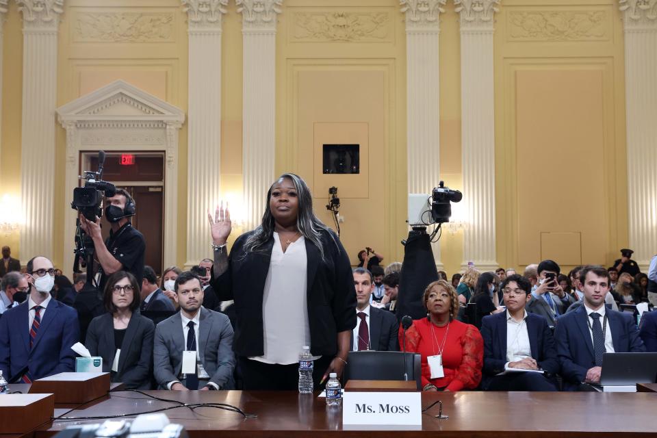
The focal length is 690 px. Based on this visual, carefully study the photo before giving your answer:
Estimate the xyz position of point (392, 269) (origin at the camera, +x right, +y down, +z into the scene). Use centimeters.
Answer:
(70, 56, 762)

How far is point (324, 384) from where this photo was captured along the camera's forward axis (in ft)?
11.0

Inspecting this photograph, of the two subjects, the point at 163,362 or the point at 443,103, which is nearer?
the point at 163,362

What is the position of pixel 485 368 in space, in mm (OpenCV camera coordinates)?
(1179, 1123, 5211)

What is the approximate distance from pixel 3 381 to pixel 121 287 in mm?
1792

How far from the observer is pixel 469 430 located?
97.3 inches

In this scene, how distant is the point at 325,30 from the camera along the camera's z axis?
44.4 ft

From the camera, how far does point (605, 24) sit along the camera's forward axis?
44.1ft

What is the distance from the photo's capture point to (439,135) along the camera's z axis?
43.8 ft

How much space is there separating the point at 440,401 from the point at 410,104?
11.0m

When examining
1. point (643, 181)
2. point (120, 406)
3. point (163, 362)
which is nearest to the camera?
point (120, 406)

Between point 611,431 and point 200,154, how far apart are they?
11.6m

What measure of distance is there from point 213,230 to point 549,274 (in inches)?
184

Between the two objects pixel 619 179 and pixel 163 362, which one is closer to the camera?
pixel 163 362

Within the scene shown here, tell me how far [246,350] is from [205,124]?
10.6 metres

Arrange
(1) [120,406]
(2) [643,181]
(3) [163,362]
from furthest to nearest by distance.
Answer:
(2) [643,181] → (3) [163,362] → (1) [120,406]

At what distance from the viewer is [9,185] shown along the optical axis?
522 inches

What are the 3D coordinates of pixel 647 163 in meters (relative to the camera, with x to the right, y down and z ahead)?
(6.06, -1.06, 13.20)

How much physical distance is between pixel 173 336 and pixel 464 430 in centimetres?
299

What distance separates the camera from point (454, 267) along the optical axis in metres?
13.2

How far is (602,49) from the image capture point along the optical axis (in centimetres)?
1338

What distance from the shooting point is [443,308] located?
5.03 metres

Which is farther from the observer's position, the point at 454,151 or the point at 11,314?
the point at 454,151
